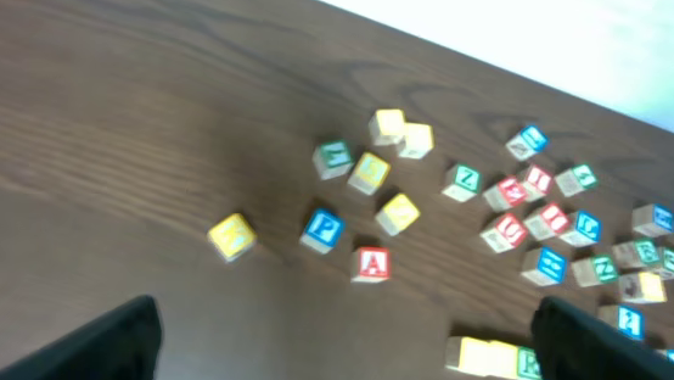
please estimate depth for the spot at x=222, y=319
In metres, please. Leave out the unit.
0.367
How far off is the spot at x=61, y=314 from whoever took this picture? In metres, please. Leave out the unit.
0.339
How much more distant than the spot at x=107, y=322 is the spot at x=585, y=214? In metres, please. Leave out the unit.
0.389
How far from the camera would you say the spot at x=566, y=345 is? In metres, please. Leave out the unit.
0.082
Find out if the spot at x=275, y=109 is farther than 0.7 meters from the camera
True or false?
false
